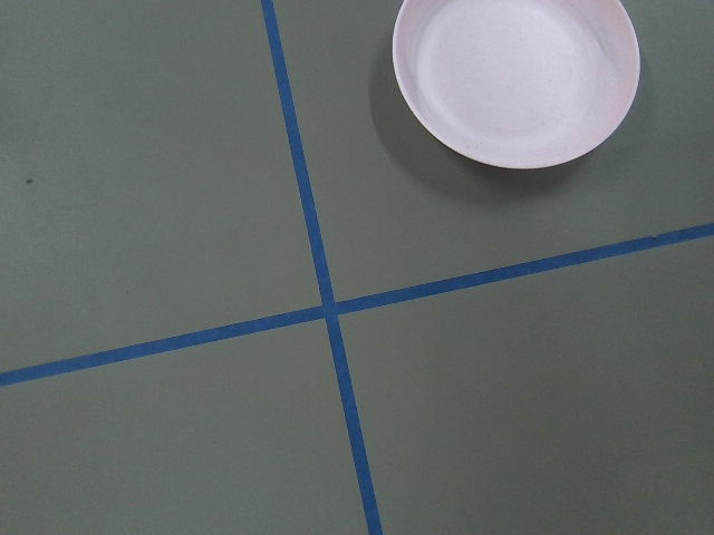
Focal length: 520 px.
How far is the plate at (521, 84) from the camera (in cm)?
41.6
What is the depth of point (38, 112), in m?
0.43
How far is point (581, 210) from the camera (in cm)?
42.4
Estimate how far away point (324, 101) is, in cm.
43.6
